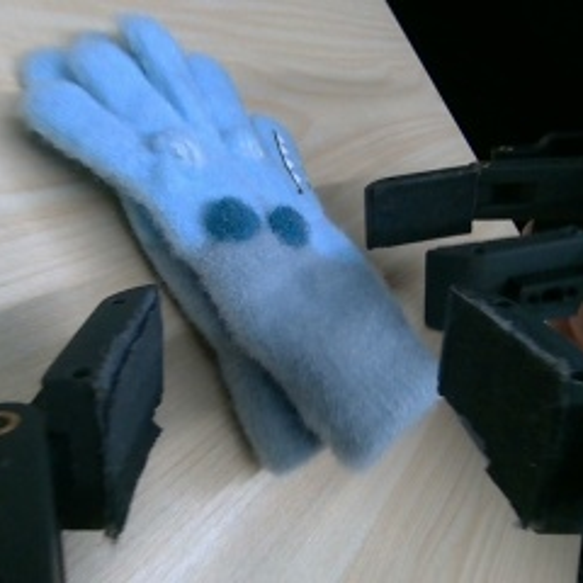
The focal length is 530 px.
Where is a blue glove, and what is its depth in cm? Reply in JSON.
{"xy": [134, 105], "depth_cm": 13.3}
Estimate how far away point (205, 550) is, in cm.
11.6
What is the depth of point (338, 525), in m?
0.147
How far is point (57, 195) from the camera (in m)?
0.126
